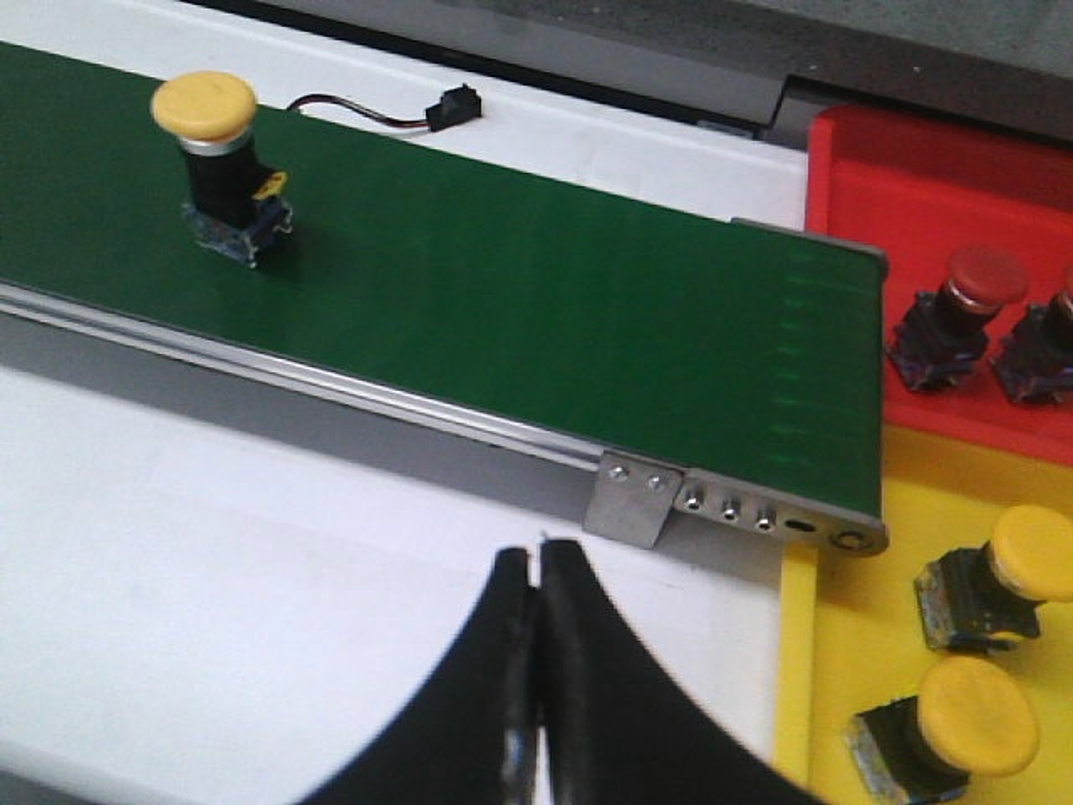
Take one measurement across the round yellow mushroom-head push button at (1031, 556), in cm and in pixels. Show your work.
Real size ≈ 3.6 cm
Edges: (1031, 505), (1031, 599)
Size in pixels = 599 - 505 = 94 px
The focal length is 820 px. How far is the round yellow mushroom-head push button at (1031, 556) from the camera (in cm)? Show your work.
Depth = focal length × real size / size in pixels = 820 × 3.6 / 94 = 31.4 cm
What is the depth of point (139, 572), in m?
0.358
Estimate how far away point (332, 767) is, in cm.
32.0
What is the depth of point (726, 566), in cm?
38.1
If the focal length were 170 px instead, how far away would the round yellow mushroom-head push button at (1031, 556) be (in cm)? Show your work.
Depth = focal length × real size / size in pixels = 170 × 3.6 / 94 = 6.5 cm
